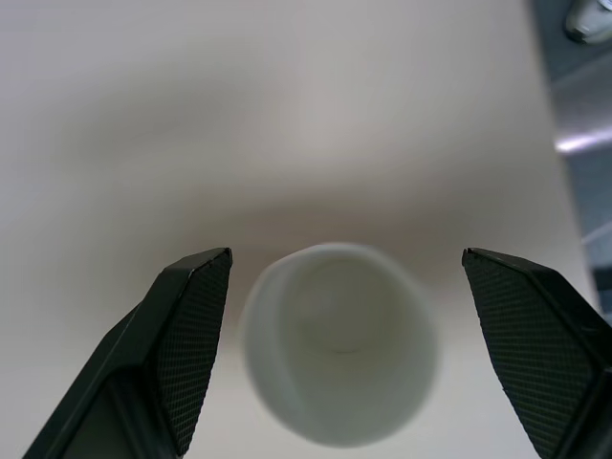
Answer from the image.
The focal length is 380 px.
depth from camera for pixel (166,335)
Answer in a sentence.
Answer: From the lens, pixel (166,335) is about 6.2 centimeters away.
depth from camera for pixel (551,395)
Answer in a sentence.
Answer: From the lens, pixel (551,395) is about 6.7 centimeters away.
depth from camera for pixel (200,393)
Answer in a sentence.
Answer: From the lens, pixel (200,393) is about 7.7 centimeters away.
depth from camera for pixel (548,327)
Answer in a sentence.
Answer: From the lens, pixel (548,327) is about 6.8 centimeters away.
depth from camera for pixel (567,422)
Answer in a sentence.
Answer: From the lens, pixel (567,422) is about 6.3 centimeters away.
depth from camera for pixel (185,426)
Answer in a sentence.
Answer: From the lens, pixel (185,426) is about 7.0 centimeters away.
